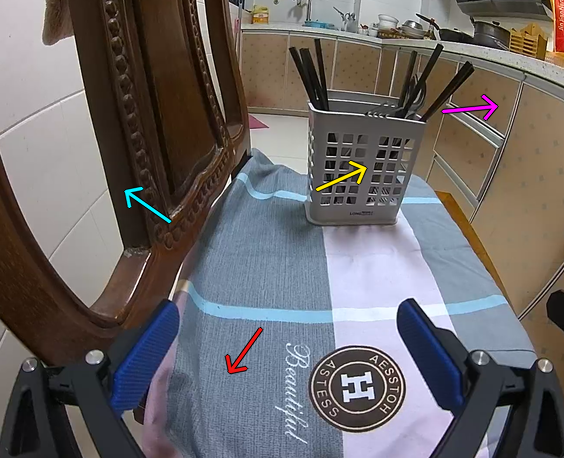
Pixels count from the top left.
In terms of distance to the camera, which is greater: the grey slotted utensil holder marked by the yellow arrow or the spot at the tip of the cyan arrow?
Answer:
The grey slotted utensil holder marked by the yellow arrow
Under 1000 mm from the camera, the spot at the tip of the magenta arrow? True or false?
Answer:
True
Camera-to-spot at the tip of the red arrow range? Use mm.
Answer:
~202 mm
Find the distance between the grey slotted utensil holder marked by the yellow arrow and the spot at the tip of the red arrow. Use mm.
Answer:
~267 mm
